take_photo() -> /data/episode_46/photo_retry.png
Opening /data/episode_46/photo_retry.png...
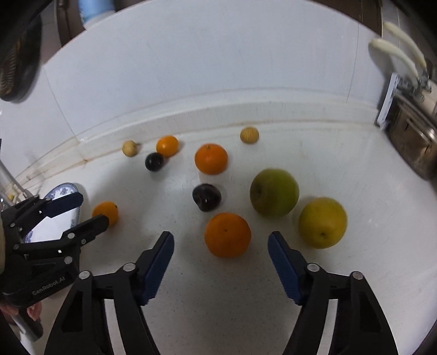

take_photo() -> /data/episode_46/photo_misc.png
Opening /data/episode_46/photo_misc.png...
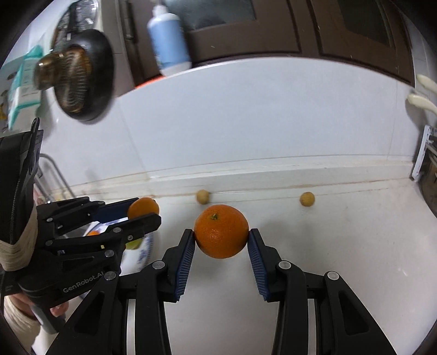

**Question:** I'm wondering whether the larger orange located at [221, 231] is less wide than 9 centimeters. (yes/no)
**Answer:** Yes

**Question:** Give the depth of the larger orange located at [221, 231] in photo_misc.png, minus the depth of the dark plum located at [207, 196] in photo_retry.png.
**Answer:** -5.9 centimeters

